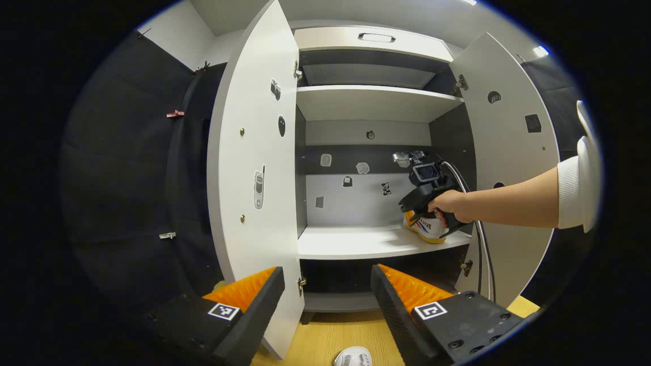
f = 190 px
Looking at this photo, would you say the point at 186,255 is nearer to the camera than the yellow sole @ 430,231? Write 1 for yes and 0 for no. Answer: 0
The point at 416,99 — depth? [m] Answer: approximately 0.435 m
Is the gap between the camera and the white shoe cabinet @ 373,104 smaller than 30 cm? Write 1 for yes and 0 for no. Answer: 0
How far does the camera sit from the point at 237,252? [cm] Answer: approximately 15.0 cm
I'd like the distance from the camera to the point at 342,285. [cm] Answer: approximately 47.9 cm
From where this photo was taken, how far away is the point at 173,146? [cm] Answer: approximately 69.8 cm
